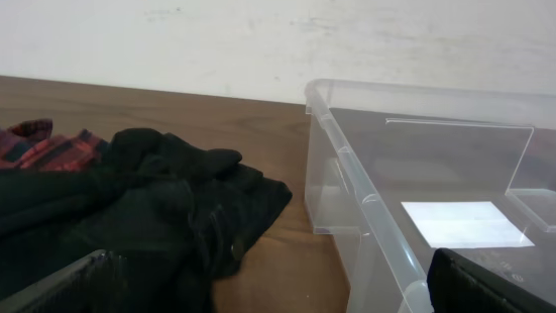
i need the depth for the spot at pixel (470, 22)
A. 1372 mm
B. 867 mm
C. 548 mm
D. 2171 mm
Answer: C
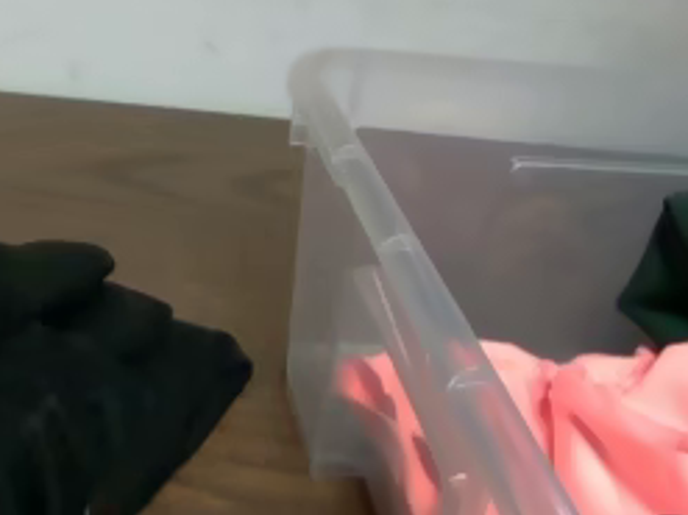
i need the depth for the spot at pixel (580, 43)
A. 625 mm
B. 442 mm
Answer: A
